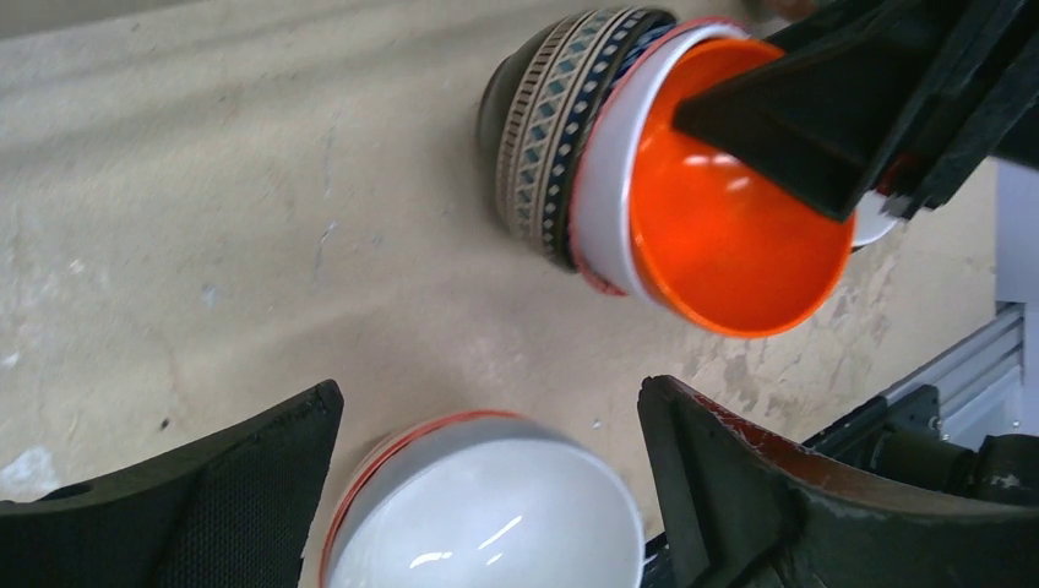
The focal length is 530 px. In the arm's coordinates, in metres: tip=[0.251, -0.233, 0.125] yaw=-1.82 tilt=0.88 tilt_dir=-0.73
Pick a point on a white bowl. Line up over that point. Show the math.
White bowl: at (490, 515)
Where the gripper would land: (391, 335)
Error right in the image ~ 0.012 m
Error up in the image ~ -0.054 m
Image right, in the arm's axes = (cos(yaw), sin(yaw)) = (cos(-1.82), sin(-1.82)) = (-0.247, -0.969)
Image up, in the arm's axes = (-sin(yaw), cos(yaw)) = (0.969, -0.247)
Move = error right * image right + error up * image up = 0.012 * (-0.247, -0.969) + (-0.054) * (0.969, -0.247) = (-0.055, 0.002) m
Target = tip + move = (0.251, -0.233) + (-0.055, 0.002) = (0.196, -0.231) m
Distance to move = sqrt((-0.055)**2 + 0.002**2) = 0.055 m
Lined up to begin with (within 0.02 m)? 0.055 >= 0.02, so no
